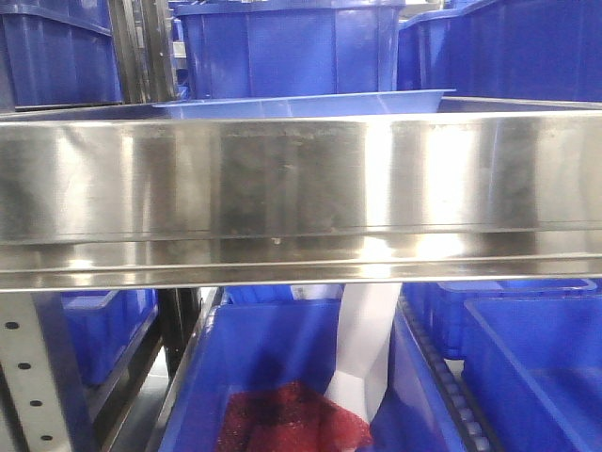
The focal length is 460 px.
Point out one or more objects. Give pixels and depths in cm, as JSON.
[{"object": "blue plastic tray", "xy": [411, 100], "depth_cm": 50.0}, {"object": "blue crate", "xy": [443, 303], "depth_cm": 99.3}]
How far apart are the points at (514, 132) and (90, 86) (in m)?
0.88
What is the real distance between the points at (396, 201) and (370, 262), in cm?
5.6
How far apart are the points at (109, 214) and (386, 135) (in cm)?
16.3
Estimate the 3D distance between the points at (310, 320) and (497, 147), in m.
0.68
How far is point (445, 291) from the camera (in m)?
0.98
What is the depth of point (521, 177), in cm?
26.7
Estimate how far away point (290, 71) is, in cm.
73.7
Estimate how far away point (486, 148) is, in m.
0.26
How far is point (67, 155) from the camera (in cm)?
25.8
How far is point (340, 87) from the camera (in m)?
0.74
